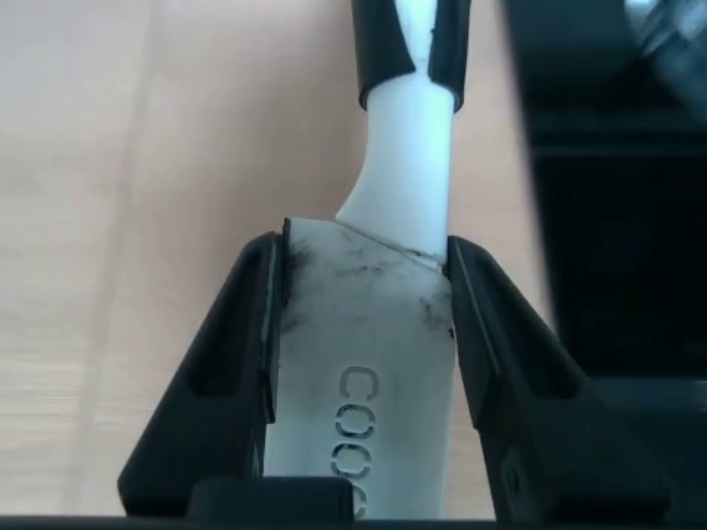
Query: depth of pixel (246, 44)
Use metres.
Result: 0.299 m
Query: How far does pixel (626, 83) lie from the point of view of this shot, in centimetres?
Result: 27.5 cm
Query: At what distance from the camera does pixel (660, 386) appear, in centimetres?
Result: 22.0 cm
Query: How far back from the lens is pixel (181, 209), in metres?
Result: 0.255 m
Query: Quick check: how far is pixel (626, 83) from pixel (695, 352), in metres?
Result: 0.150 m
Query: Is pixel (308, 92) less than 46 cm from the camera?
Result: yes
